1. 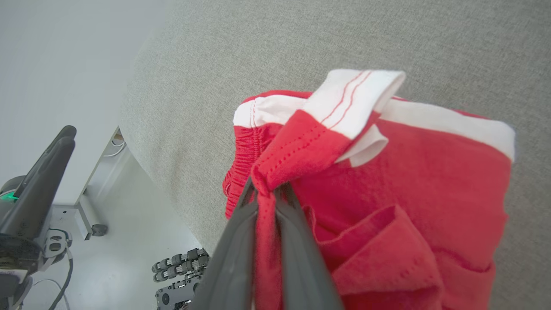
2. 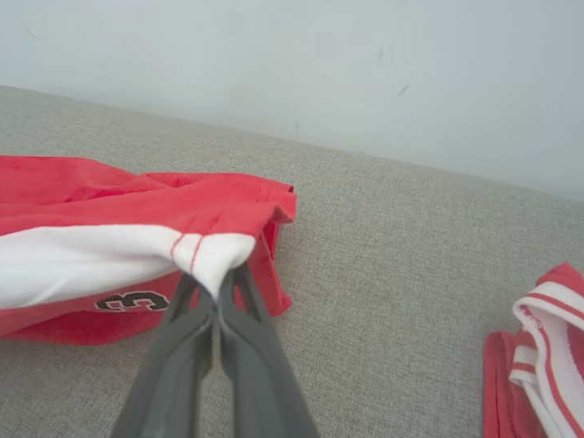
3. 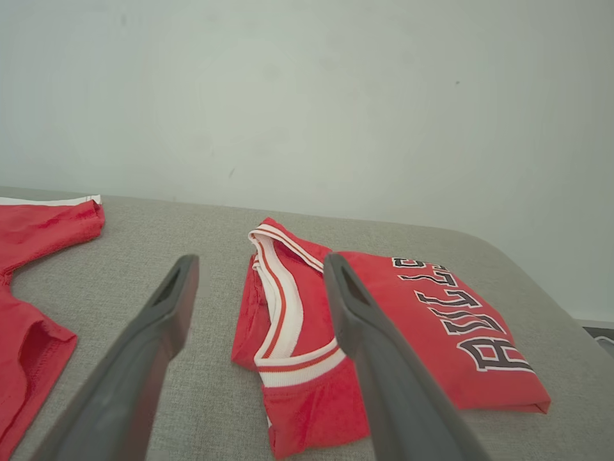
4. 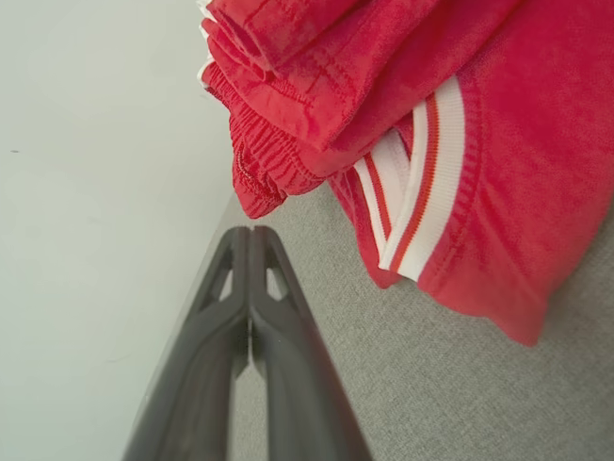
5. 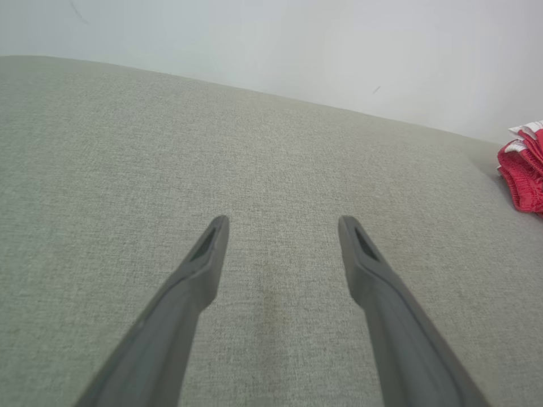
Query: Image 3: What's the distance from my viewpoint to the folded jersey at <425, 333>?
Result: 238 mm
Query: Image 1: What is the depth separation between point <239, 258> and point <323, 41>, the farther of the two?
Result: 120 mm
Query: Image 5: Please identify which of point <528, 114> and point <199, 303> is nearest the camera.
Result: Point <199, 303>
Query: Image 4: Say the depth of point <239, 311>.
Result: 80 mm
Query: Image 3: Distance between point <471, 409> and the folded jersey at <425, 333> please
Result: 59 mm
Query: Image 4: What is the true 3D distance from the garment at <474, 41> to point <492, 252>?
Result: 64 mm
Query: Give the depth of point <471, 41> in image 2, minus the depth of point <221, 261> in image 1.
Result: 358 mm
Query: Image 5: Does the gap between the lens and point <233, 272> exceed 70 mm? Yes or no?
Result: Yes
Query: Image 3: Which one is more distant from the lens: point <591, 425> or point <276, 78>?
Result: Point <276, 78>
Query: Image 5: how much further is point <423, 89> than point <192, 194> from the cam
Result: 395 mm
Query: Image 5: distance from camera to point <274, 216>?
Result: 197 mm
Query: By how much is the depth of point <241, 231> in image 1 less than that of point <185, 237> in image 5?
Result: 104 mm
